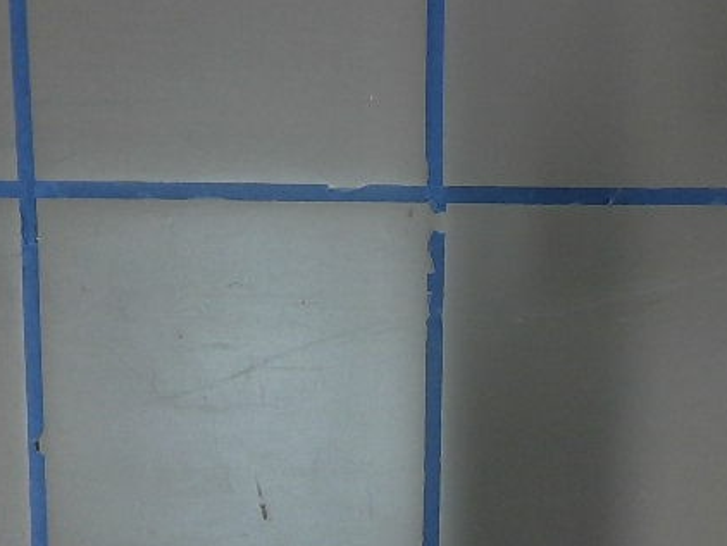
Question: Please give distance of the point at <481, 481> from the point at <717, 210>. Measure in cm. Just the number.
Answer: 21.3

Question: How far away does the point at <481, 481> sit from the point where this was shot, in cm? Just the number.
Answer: 47.8

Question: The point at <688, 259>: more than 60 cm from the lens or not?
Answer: no

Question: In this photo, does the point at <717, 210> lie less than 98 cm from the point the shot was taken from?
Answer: yes

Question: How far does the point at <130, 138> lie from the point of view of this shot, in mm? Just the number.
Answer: 478

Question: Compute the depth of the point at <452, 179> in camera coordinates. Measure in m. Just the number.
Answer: 0.464

